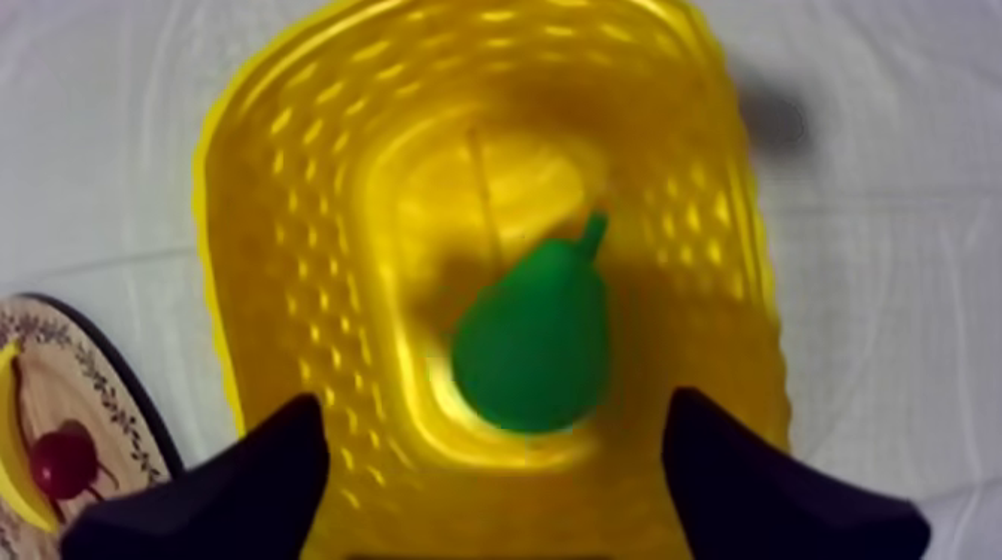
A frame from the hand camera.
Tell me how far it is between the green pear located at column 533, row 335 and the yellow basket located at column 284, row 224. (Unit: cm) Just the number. 11.6
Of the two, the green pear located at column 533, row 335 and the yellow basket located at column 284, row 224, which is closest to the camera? yellow basket
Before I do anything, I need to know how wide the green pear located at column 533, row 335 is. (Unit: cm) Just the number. 7.0
